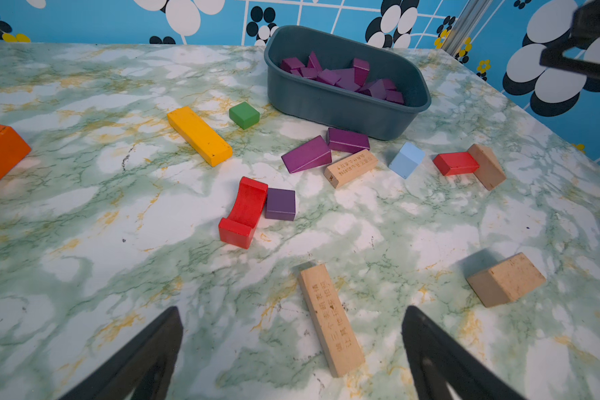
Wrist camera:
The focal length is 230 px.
Fingertips to the red block located at (237, 226): how far? Roughly is fine. Reply in plain English.
Around 116 millimetres to the red block located at (237, 226).
The purple cube located at (280, 204) closer than 71 millimetres to the fingertips?
no
How far off are the gripper fingertips from the purple bar located at (311, 155)? Roughly is fine. Reply in plain English.
My estimate: 216 millimetres.
Going 180 millimetres along the direction the fingers point: short of the green block located at (244, 114) still?
yes
Tell me whether the hand should shift up or down, as the wrist camera sees it, to point at the green block located at (244, 114). Reply in plain English.
Up in the wrist-cam view.
Sideways distance, fingertips to the green block located at (244, 114)? Roughly is fine. Reply in plain English.
Approximately 59 millimetres left.
